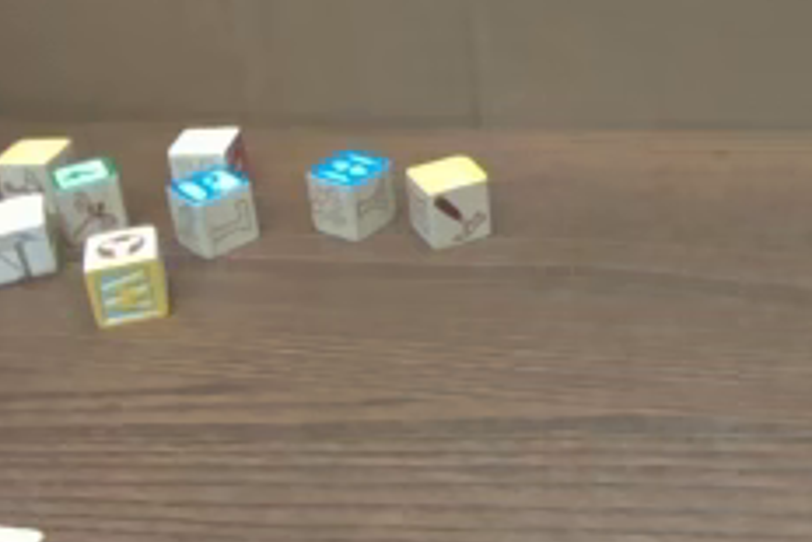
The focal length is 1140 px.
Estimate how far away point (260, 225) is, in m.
0.56
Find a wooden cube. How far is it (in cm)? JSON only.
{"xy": [120, 267], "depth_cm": 47.7}
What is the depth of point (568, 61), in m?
0.64
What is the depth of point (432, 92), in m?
0.66
